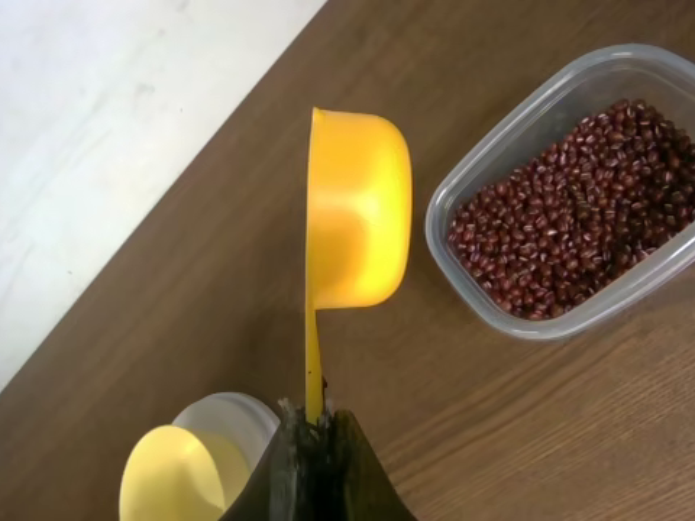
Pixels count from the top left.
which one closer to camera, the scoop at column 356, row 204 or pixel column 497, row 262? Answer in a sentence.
In this photo, of the scoop at column 356, row 204 and pixel column 497, row 262, the one closer to the camera is the scoop at column 356, row 204.
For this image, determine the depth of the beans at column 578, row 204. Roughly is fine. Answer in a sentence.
Looking through the camera, the beans at column 578, row 204 is about 28 cm away.
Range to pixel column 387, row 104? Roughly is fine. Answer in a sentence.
The camera sees pixel column 387, row 104 at a depth of 42 cm.
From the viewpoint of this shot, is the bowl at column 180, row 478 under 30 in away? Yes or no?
Yes.
